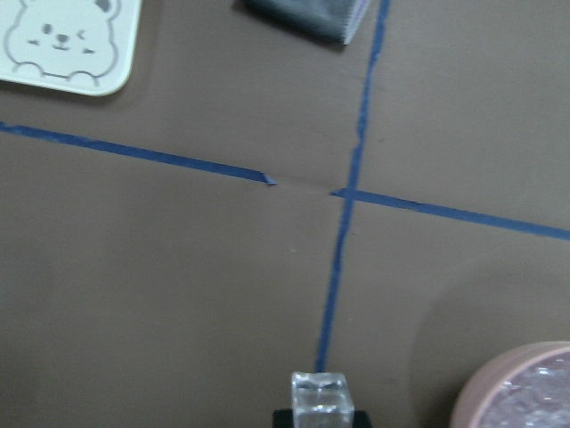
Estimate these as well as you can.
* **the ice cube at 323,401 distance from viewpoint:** 159 millimetres
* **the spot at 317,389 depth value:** 164 millimetres
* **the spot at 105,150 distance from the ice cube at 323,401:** 339 millimetres
